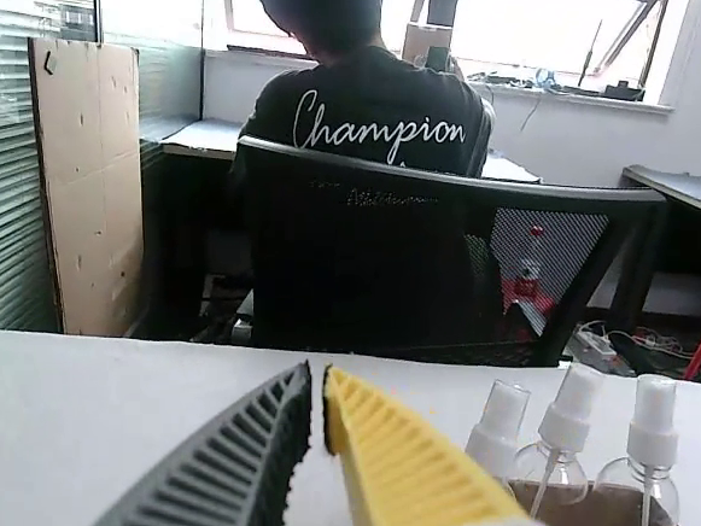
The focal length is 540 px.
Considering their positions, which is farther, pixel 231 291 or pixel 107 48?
pixel 231 291

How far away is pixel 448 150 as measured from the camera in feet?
3.13

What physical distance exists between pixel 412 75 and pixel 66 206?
2.291 feet

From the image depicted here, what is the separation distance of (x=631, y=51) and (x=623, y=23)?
0.398ft

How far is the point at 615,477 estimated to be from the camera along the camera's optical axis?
280 millimetres

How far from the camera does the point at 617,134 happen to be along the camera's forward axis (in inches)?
92.24

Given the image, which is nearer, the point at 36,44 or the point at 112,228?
the point at 36,44

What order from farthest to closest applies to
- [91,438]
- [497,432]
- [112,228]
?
[112,228]
[91,438]
[497,432]

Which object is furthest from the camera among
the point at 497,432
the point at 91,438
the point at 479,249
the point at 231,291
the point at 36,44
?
the point at 231,291

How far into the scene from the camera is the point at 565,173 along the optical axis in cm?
240.2

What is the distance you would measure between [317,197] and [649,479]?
1.403 feet

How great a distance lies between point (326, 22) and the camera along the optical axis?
0.95 meters

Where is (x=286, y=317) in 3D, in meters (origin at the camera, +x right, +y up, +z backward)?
(-0.085, -0.073, -0.723)

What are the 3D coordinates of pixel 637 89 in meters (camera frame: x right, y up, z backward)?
(1.223, 0.738, -2.317)

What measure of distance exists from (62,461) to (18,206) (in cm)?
70.5

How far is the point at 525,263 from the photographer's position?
2.172 feet

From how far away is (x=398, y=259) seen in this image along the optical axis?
25.69 inches

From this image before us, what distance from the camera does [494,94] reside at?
2290mm

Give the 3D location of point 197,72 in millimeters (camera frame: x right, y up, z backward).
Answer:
(-576, 714, -2052)

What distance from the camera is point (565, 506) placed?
28.0 cm

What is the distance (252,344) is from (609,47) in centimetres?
221.5

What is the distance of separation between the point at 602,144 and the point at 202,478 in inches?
101.96

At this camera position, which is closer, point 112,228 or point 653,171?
point 112,228
